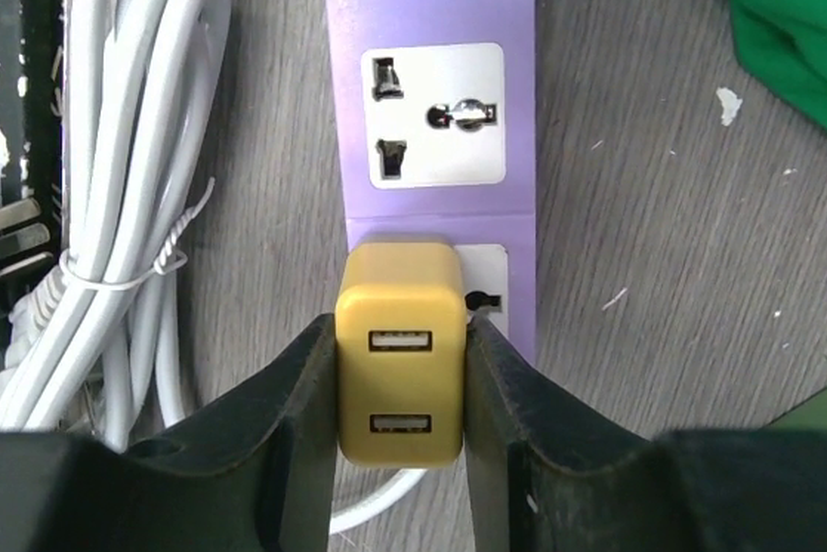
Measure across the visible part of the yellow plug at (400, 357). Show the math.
Real size ≈ 4.8 cm
Edge pixels: (400, 241), (400, 466)
Size in the image = 466 − 241 = 225 px
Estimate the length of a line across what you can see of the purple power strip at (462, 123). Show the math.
Real size ≈ 4.8 cm
Edge pixels: (337, 124), (534, 123)
Size in the image = √((534 − 337)² + (124 − 123)²) = 197 px
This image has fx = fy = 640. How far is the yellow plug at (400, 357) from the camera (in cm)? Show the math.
Distance from the camera = focal length × real size ÷ size in the image = 640 × 4.8 ÷ 225 = 13.7 cm
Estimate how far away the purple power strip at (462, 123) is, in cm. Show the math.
Distance from the camera = focal length × real size ÷ size in the image = 640 × 4.8 ÷ 197 = 15.6 cm
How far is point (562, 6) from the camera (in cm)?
17.4
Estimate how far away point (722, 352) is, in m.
0.202
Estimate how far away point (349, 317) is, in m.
0.124
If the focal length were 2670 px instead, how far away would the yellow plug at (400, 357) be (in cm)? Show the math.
Distance from the camera = focal length × real size ÷ size in the image = 2670 × 4.8 ÷ 225 = 57.0 cm
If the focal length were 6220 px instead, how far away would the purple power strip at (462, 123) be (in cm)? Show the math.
Distance from the camera = focal length × real size ÷ size in the image = 6220 × 4.8 ÷ 197 = 151.6 cm
